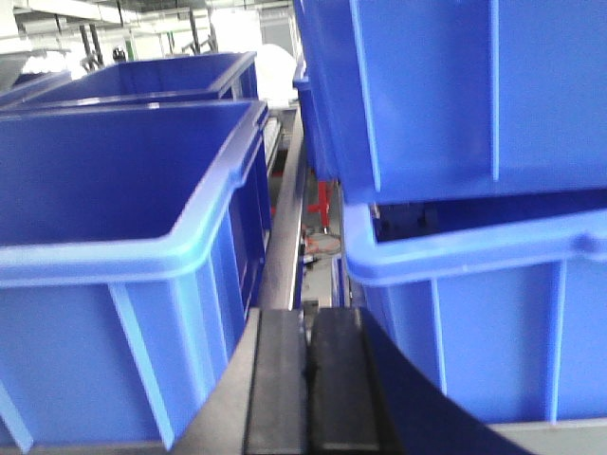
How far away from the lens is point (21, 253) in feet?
0.822

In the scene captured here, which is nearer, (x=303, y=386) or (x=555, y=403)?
(x=303, y=386)

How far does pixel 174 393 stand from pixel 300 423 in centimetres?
24.7

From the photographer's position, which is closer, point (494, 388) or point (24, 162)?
point (494, 388)

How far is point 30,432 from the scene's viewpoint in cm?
32.1

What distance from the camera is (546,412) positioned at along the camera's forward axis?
12.17 inches

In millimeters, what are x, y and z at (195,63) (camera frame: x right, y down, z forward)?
(-236, -331, 1044)

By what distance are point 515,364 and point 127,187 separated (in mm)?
461

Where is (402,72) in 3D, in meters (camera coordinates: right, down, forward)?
(0.059, -0.082, 0.277)

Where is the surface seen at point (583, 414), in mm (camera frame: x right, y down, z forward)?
(183, 132, 308)

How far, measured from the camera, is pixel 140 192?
0.575 metres

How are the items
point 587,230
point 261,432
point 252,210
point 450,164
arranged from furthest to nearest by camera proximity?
point 252,210 > point 450,164 > point 587,230 > point 261,432

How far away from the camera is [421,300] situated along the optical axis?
0.273m

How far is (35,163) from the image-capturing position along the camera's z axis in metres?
0.569

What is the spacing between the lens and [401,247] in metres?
0.256

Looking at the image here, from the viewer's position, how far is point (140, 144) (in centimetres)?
55.0

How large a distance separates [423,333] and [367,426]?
0.223 m

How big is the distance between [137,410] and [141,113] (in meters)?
0.344

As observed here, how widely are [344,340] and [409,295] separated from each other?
184mm

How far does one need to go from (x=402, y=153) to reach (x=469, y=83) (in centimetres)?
5.6

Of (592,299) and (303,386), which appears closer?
(303,386)

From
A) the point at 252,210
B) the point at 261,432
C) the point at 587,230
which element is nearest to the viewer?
the point at 261,432

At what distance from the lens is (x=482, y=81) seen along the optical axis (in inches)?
10.74
